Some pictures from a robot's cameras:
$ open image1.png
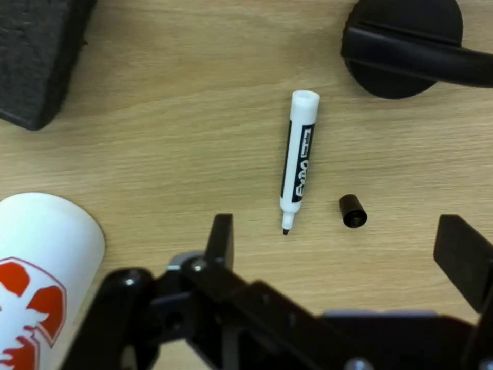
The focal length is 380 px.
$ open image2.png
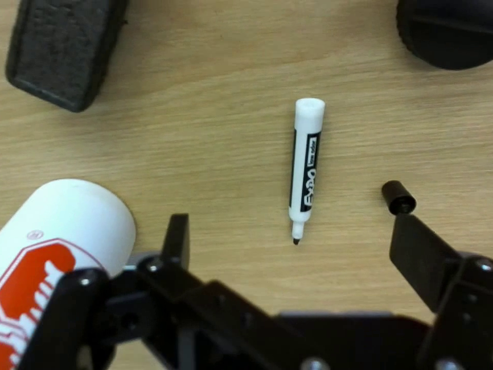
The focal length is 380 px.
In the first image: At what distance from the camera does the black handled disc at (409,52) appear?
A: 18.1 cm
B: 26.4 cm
A
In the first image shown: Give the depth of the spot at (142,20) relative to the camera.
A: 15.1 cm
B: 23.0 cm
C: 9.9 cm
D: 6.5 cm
B
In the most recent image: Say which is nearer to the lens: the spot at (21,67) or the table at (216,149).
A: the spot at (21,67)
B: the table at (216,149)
A
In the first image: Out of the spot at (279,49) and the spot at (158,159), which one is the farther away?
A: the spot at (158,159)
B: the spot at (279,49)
A
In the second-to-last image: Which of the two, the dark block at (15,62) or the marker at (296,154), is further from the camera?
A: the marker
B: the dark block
A
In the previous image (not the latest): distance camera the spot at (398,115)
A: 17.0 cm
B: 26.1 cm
B
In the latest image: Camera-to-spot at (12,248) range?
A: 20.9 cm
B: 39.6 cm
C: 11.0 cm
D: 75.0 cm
A
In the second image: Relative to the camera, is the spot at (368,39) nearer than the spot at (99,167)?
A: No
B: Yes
B
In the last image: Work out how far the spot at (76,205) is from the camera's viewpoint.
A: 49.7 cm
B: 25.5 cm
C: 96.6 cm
B
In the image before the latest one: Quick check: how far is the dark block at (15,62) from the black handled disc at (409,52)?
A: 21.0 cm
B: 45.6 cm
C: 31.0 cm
A
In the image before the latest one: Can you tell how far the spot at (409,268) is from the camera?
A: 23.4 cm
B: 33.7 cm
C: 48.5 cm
B
